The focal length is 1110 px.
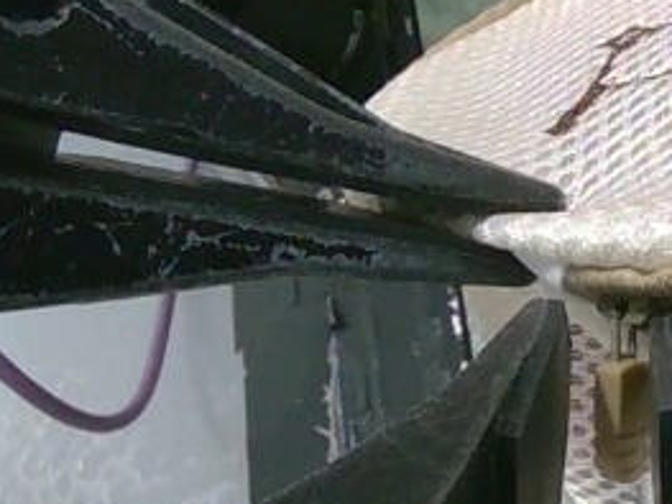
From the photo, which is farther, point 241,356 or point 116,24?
point 241,356

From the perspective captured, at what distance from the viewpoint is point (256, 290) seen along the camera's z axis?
1.688ft

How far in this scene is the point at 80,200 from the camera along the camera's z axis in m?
0.135

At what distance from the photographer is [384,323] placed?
1.444 ft

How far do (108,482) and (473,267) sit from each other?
43.2 cm

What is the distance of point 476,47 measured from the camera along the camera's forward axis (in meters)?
0.232

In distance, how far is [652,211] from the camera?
14.7 centimetres

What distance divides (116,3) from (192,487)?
392 millimetres

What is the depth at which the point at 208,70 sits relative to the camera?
0.452 feet

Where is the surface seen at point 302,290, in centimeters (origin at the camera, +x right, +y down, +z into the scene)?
(-1.1, 1.6, 48.5)

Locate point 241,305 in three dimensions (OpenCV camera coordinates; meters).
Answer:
(-0.038, 0.023, 0.521)

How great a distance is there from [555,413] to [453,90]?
0.334ft

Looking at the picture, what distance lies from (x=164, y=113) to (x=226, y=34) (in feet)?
0.170

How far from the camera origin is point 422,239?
154mm

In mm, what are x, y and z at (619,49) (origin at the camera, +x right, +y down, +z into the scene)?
(52, -38, 201)

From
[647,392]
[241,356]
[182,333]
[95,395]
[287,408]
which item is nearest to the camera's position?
[647,392]

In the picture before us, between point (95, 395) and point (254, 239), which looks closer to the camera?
point (254, 239)

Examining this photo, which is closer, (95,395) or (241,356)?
(241,356)

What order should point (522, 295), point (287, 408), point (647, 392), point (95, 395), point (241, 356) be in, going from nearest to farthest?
point (647, 392) → point (522, 295) → point (287, 408) → point (241, 356) → point (95, 395)

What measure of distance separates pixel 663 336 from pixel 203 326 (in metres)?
0.429

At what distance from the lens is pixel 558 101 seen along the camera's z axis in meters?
0.197

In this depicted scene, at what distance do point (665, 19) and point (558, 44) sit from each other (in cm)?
2.3

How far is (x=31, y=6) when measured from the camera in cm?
12.9
